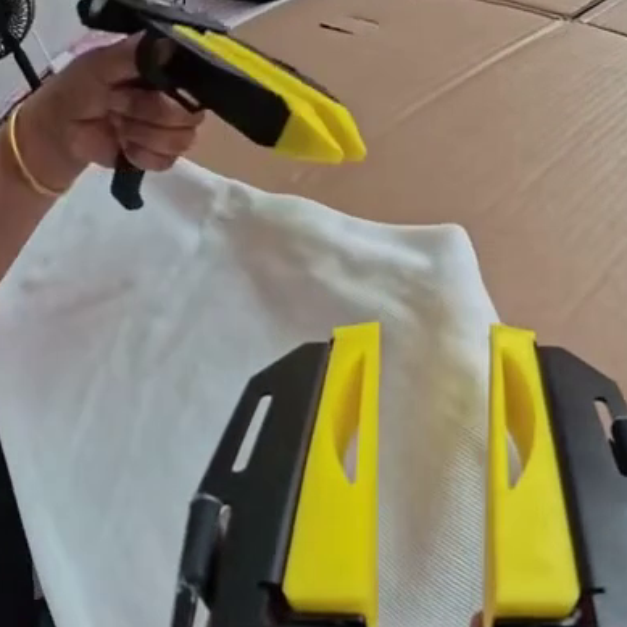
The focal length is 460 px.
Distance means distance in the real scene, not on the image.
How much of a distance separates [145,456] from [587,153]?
0.551m

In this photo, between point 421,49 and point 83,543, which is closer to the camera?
point 83,543

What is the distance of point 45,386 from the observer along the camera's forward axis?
1.663ft

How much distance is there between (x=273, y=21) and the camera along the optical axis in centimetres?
97.8

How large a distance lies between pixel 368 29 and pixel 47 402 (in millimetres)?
809

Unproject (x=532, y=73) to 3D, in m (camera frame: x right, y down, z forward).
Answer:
(0.295, -0.351, 0.547)

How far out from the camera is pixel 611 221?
366 mm

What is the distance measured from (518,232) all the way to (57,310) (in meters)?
0.569

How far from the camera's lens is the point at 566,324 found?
0.327 meters

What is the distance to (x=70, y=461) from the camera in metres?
0.434

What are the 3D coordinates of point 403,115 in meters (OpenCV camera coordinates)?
(0.111, -0.267, 0.571)

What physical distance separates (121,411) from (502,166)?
47.4 centimetres

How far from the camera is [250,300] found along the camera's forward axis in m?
0.448

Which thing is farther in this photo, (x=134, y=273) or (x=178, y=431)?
(x=134, y=273)

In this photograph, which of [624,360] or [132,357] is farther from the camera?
[132,357]

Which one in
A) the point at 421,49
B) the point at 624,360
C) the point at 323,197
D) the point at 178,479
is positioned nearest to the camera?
the point at 624,360

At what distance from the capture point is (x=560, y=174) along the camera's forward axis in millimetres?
421

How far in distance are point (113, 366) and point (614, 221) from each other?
0.535 m

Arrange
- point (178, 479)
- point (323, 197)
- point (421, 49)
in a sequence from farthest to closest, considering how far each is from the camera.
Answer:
point (421, 49) → point (323, 197) → point (178, 479)

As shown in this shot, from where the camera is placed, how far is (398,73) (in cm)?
64.4

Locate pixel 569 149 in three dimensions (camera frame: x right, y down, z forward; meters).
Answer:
(0.280, -0.192, 0.439)

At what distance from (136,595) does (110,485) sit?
0.347ft

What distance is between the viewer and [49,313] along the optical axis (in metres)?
0.577
